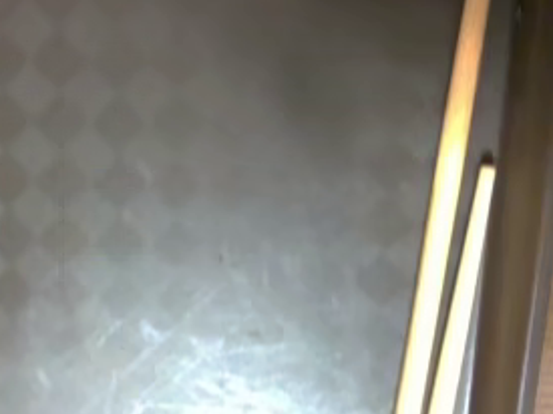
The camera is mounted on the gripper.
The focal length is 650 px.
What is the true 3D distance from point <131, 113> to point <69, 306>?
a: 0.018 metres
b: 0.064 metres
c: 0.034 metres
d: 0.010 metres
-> b
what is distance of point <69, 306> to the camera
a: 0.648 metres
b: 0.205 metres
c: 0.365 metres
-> b
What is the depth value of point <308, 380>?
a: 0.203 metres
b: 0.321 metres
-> a
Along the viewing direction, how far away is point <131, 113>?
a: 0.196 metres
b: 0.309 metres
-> a
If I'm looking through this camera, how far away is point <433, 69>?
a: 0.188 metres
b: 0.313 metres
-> a
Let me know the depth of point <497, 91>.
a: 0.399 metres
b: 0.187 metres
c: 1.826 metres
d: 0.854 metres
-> b
